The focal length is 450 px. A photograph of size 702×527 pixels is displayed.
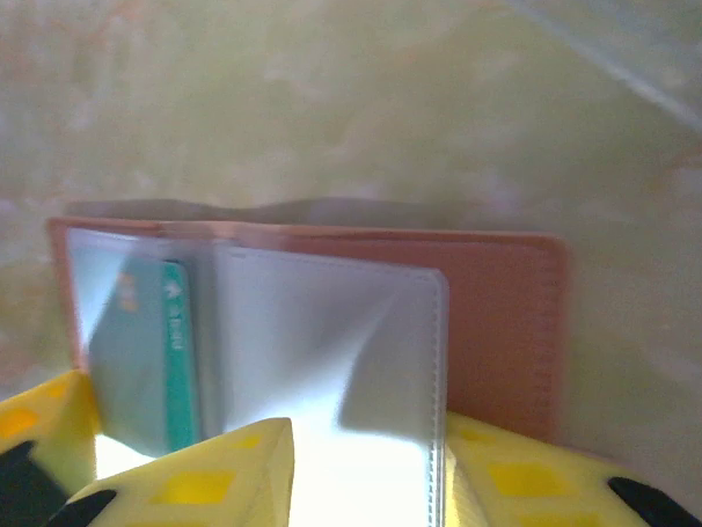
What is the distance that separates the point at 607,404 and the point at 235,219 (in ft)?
0.31

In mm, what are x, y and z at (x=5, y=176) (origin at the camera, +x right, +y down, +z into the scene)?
(-135, -34, 173)

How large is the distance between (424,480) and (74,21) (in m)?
0.17

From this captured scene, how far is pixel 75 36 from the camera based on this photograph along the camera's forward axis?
144 millimetres

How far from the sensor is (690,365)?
77mm

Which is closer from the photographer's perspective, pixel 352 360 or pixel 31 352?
pixel 352 360

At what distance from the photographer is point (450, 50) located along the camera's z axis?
0.295 feet

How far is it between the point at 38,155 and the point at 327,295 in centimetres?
13.0

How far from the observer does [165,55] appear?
0.13 metres

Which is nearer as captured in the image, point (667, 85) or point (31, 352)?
point (667, 85)

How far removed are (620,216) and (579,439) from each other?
4.3 cm

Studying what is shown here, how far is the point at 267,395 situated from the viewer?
117 millimetres

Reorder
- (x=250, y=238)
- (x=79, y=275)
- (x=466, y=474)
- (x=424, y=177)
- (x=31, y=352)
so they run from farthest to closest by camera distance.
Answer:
(x=31, y=352)
(x=79, y=275)
(x=250, y=238)
(x=424, y=177)
(x=466, y=474)

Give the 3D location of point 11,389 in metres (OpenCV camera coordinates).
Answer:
(-0.145, 0.054, 0.191)

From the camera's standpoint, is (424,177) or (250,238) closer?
(424,177)

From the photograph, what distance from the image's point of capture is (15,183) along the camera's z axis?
0.559 ft

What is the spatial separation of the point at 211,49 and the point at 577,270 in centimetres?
10.4

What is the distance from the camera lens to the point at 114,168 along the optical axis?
0.14m

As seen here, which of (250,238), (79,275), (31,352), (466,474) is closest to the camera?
(466,474)

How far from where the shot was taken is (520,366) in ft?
0.29

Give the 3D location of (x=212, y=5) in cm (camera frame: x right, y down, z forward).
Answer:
(-3.6, -6.8, 11.6)

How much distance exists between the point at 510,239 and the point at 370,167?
3.4cm

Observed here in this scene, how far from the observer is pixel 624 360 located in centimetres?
8.2
